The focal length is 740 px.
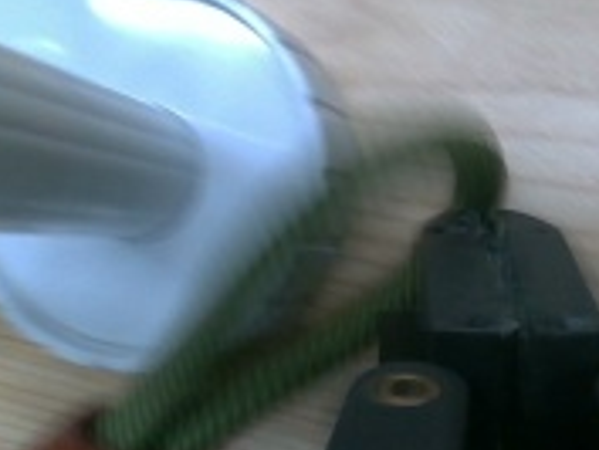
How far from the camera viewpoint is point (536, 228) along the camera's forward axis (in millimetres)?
99

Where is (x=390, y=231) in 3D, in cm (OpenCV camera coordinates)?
(1.3, 0.1, 10.1)

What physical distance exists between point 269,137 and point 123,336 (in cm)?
3.6

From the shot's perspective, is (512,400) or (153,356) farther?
(153,356)

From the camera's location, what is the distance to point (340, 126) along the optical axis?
112 millimetres

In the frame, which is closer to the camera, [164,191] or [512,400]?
[512,400]

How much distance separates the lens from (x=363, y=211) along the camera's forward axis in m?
0.11

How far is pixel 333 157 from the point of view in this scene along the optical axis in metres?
0.11

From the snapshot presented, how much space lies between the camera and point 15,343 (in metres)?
0.13

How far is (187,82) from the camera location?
0.367 feet

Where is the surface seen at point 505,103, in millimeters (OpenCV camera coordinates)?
(31, -19, 109)

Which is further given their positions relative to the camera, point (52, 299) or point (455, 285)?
point (52, 299)

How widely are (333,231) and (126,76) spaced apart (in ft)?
0.13

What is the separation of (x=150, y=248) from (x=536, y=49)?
0.07 metres

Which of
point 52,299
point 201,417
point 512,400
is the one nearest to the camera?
point 512,400

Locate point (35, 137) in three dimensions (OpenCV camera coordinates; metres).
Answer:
(-0.025, -0.009, 0.078)

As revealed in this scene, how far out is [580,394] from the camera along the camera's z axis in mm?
69

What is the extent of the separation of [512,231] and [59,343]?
0.223ft

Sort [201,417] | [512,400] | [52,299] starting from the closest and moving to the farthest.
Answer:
[512,400] → [201,417] → [52,299]

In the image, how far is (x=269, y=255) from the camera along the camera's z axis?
0.350 ft

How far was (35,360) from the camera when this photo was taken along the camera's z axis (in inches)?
5.24

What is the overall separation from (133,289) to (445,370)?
0.06m
